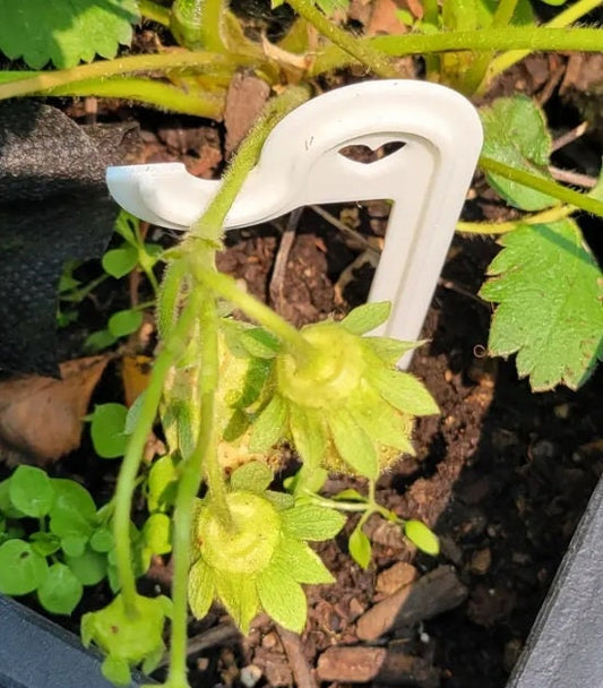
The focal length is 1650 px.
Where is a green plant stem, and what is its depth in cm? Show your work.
Location: (138, 450)
Endpoints: (127, 609), (190, 301)
Apparent size = sqrt((190 - 127)^2 + (609 - 301)^2) = 314 px
True size ≈ 4.7 cm
Depth = focal length * true size / apparent size = 1650 * 4.7 / 314 = 24.7 cm
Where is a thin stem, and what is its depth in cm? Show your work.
Location: (192, 488)
Endpoints: (175, 685), (213, 298)
Apparent size = sqrt((213 - 175)^2 + (685 - 298)^2) = 389 px
True size ≈ 5.8 cm
Depth = focal length * true size / apparent size = 1650 * 5.8 / 389 = 24.6 cm
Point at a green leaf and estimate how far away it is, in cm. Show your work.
Location: (518, 148)
Endpoints: (508, 99), (530, 209)
Apparent size = sqrt((530 - 508)^2 + (209 - 99)^2) = 112 px
True size ≈ 2.6 cm
Depth = focal length * true size / apparent size = 1650 * 2.6 / 112 = 38.3 cm
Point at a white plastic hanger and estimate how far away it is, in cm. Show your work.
Location: (341, 181)
Endpoints: (106, 181), (470, 181)
Apparent size = 470 - 106 = 364 px
True size ≈ 6.7 cm
Depth = focal length * true size / apparent size = 1650 * 6.7 / 364 = 30.4 cm
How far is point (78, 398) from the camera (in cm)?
39.1
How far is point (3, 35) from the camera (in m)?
0.360
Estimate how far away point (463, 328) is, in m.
0.399
